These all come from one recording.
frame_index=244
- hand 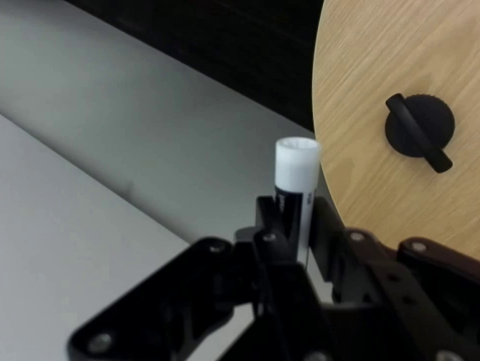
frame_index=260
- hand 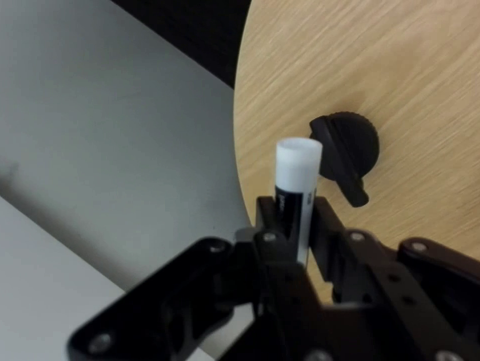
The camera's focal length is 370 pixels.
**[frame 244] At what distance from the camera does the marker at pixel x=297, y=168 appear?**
approximately 5.8 in

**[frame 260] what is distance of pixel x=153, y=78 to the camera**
approximately 33.0 in

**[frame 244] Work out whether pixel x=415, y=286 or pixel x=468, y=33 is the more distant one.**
pixel x=468, y=33

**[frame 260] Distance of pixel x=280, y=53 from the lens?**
approximately 14.4 in

